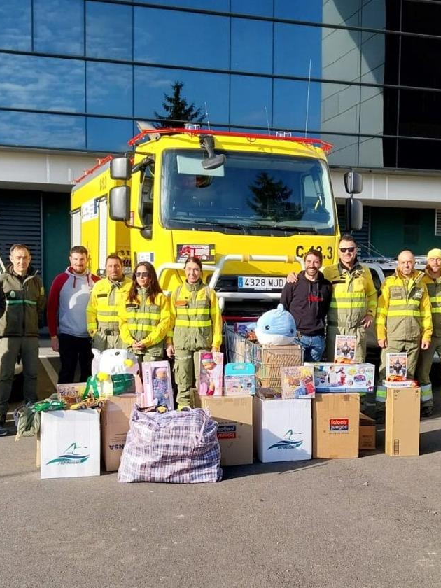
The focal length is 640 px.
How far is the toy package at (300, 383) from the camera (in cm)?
573.0
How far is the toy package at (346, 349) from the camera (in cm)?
634.4
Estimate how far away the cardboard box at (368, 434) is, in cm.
606.2
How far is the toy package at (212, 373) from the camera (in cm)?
568.4
